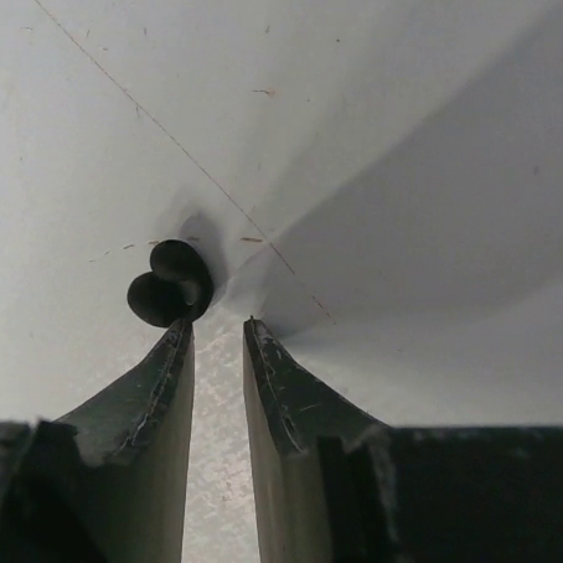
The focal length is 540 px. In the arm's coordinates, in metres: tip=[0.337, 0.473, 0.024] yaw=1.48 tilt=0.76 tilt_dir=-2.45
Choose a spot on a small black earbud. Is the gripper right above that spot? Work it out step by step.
Small black earbud: pixel (171, 290)
Going straight down, the gripper lands at: (231, 320)
Offset right in the image ≈ -0.015 m
Offset up in the image ≈ 0.009 m
Image right, in the arm's axes = (cos(yaw), sin(yaw)) = (cos(1.48), sin(1.48)) = (0.091, 0.996)
Image up, in the arm's axes = (-sin(yaw), cos(yaw)) = (-0.996, 0.091)
Move = offset right × image right + offset up × image up = -0.015 × (0.091, 0.996) + 0.009 × (-0.996, 0.091) = (-0.010, -0.014) m
Goal = tip + move = (0.337, 0.473) + (-0.010, -0.014) = (0.327, 0.459) m
Distance to move = √((-0.010)² + (-0.014)²) = 0.017 m
Lined up (within 0.02 m)? 0.017 < 0.02, so yes
